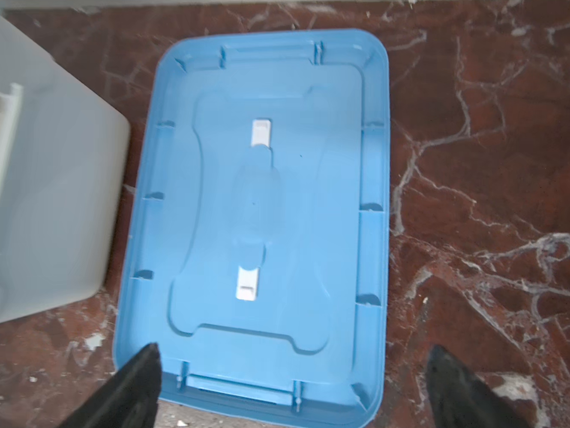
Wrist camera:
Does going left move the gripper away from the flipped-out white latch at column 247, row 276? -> No.
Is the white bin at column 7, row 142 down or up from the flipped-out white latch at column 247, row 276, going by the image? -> up
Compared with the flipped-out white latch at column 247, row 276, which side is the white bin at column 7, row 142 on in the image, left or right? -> left
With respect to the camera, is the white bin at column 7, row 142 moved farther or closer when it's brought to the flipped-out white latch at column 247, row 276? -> farther
